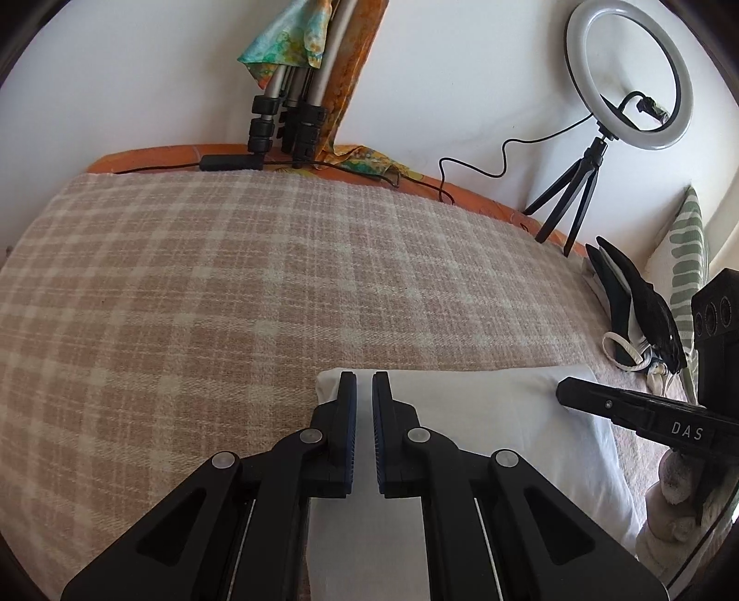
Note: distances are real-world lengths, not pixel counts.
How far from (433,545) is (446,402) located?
10.4 cm

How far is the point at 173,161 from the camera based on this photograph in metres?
0.241

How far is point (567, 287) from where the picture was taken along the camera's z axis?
30.5 cm

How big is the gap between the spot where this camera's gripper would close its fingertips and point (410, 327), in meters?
0.064

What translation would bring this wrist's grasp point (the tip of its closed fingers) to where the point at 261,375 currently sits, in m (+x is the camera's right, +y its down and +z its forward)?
(-0.052, 0.001, 0.004)

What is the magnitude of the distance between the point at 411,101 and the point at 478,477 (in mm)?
371

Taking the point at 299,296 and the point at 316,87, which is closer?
the point at 299,296

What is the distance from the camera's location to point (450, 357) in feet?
0.579

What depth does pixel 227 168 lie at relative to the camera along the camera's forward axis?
0.795 ft

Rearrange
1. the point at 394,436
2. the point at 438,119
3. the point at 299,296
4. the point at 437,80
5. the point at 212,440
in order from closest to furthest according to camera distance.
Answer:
the point at 394,436 < the point at 212,440 < the point at 299,296 < the point at 437,80 < the point at 438,119

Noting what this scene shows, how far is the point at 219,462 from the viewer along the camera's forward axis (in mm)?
61

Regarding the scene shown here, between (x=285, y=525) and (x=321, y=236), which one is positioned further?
(x=321, y=236)

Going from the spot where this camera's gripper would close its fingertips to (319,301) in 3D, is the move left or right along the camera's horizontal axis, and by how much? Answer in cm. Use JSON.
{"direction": "left", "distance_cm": 2.7}

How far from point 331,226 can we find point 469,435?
0.182 m

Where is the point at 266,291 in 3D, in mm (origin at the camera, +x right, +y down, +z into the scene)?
(-60, -9, 167)

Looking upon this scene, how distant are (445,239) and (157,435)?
0.901ft

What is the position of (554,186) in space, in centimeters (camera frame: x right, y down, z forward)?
(31.6, -19.8, 36.1)

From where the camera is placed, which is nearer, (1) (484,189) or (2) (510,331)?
(2) (510,331)

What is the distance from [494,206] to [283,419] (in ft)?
1.387

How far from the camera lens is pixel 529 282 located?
274 millimetres

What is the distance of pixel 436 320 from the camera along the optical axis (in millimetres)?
193

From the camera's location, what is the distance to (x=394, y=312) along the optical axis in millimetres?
186

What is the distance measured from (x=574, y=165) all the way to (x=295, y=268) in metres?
0.447

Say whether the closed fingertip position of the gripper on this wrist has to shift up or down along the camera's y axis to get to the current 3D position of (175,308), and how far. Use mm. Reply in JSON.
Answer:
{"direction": "up", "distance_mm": 33}

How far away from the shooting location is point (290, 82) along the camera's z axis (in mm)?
212

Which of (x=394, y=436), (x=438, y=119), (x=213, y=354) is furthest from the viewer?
(x=438, y=119)

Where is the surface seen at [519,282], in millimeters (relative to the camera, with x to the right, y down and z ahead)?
(162, -24, 264)
